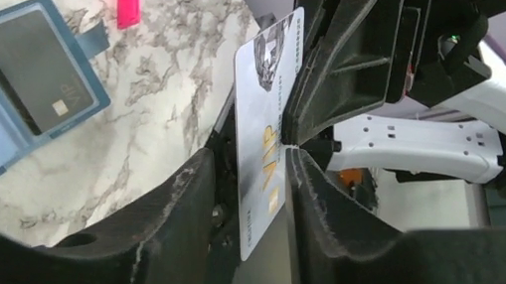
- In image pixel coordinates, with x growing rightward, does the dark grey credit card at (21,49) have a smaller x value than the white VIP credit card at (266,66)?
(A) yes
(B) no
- (A)
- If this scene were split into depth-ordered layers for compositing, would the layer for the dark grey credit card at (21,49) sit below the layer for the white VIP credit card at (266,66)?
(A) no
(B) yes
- (B)
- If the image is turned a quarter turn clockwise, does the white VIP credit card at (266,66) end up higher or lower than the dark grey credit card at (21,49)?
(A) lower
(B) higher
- (A)
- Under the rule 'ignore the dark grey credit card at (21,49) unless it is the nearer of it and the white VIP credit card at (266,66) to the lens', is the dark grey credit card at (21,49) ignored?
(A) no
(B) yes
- (B)
